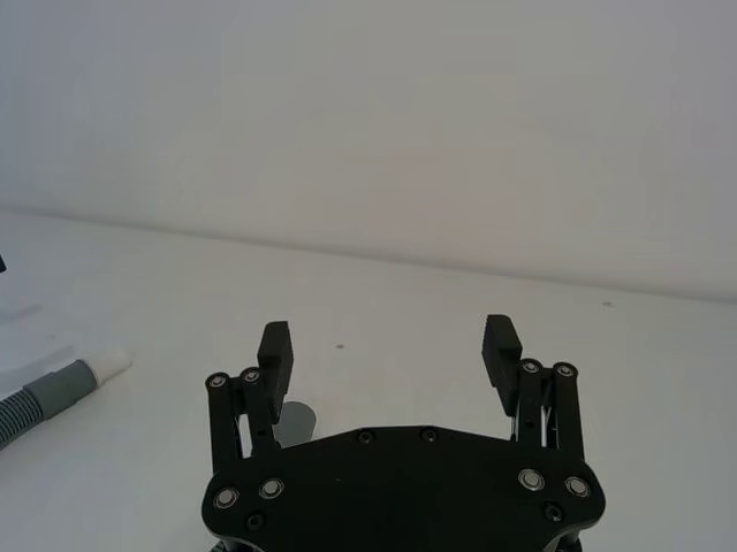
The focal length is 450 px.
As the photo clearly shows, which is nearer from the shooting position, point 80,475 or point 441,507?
point 441,507

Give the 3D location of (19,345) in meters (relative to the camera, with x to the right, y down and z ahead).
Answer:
(-0.307, 0.061, 0.390)

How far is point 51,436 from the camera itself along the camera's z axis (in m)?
0.311

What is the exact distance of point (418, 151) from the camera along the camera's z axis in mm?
456

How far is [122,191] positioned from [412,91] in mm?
406

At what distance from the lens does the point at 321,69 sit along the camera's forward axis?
44.0 centimetres

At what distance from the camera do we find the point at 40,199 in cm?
63.5

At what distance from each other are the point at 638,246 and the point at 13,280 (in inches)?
25.65

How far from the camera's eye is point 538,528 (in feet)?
0.311

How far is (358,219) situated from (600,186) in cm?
24.9

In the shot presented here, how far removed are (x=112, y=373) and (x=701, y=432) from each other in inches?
17.73

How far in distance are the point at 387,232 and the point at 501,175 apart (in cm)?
13.9

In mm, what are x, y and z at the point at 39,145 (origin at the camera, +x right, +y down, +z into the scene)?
(-432, -170, 584)

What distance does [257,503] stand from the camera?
0.334 ft

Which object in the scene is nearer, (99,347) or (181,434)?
(181,434)

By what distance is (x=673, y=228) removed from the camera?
0.431 meters

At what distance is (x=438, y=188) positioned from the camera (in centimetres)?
47.1

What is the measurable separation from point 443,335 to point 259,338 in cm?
16.7

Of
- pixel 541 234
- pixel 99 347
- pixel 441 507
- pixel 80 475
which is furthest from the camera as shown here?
pixel 541 234

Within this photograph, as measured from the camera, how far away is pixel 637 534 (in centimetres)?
25.9

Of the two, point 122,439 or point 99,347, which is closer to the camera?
point 122,439

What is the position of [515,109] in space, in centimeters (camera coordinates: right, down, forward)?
(13.2, -15.2, 41.2)

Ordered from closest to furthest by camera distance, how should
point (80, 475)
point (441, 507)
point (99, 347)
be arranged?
point (441, 507) < point (80, 475) < point (99, 347)
